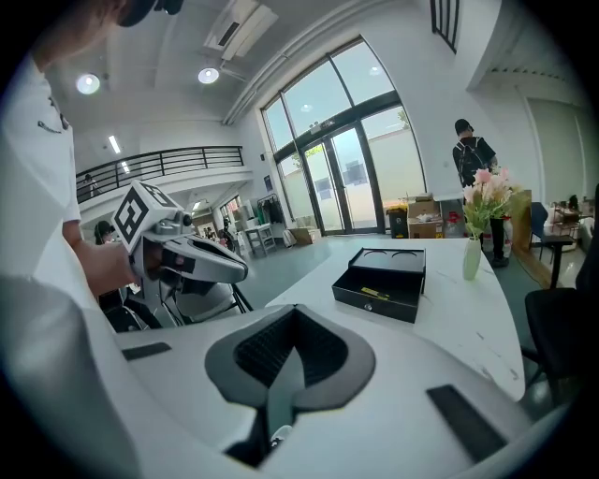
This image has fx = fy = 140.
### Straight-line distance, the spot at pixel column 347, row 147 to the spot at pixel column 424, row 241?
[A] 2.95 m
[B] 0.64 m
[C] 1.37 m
[A] 2.95 m

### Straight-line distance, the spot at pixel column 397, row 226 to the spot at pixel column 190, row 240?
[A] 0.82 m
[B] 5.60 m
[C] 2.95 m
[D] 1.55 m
[C] 2.95 m

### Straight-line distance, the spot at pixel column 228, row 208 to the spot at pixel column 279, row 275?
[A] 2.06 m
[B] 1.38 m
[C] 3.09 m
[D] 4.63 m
[D] 4.63 m

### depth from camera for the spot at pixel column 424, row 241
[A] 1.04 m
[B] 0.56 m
[B] 0.56 m

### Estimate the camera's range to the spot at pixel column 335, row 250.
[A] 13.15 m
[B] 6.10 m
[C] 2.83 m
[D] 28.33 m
[C] 2.83 m

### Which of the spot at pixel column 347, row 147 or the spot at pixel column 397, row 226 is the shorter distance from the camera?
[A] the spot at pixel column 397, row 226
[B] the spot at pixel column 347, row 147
[A] the spot at pixel column 397, row 226

